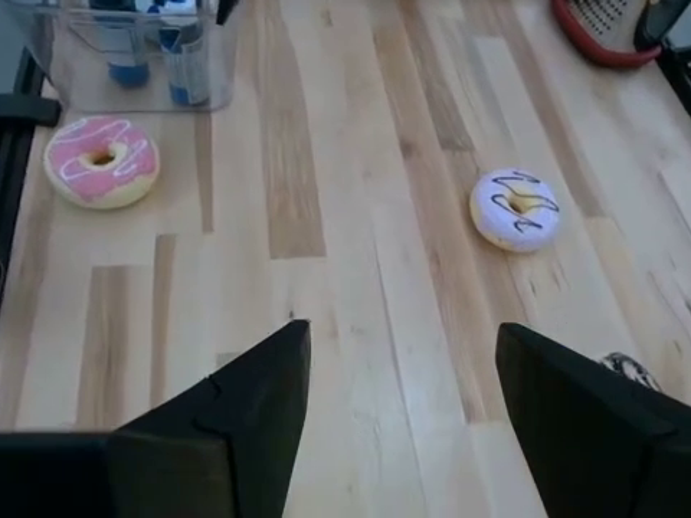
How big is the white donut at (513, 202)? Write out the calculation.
Actual size ≈ 8.2 cm
Edge pixels: (473, 190), (555, 231)
Size in the image = √((555 − 473)² + (231 − 190)²) = 92 px
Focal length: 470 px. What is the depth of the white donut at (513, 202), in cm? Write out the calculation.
Depth = focal length × actual size / size in the image = 470 × 8.2 / 92 = 41.9 cm
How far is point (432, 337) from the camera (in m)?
0.38
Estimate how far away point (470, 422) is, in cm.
34.9
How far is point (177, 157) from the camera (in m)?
0.41
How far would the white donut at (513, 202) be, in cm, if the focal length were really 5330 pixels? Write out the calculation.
Depth = focal length × actual size / size in the image = 5330 × 8.2 / 92 = 475.1 cm
